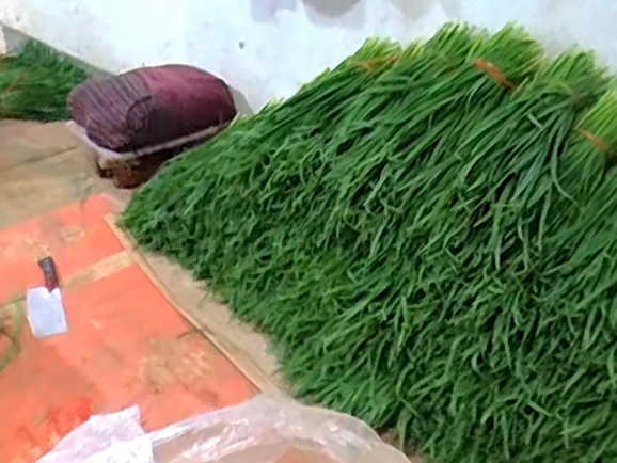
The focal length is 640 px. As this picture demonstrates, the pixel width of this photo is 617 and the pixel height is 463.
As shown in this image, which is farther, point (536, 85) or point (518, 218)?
point (536, 85)

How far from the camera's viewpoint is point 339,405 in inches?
43.55

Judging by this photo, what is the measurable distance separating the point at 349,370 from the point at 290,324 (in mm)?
162

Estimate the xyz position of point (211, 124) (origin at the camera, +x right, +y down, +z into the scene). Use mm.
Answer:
(-268, -297, 1763)

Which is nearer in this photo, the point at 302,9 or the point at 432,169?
the point at 432,169

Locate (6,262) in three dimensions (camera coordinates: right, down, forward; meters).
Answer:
(-0.676, 0.071, 1.427)

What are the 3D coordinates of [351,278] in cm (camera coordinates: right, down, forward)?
(7.5, 8.2, 110.1)

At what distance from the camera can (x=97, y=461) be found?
502mm

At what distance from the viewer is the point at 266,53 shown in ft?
5.61

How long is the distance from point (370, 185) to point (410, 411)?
381 mm

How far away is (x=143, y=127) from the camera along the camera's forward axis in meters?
1.63

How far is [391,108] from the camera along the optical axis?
1149 millimetres

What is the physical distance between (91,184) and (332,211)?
101.8 cm

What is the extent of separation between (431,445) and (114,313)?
0.69 m

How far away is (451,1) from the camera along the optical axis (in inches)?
52.78

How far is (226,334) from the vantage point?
127.7 cm

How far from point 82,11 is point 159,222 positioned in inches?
43.99

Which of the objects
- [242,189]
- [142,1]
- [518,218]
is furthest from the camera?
[142,1]

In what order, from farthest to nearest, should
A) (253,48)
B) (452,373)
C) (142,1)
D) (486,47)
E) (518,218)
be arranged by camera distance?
(142,1) → (253,48) → (486,47) → (452,373) → (518,218)

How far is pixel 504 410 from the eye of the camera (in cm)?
96.9

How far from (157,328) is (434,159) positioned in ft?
2.13

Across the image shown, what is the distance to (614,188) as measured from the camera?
966 mm
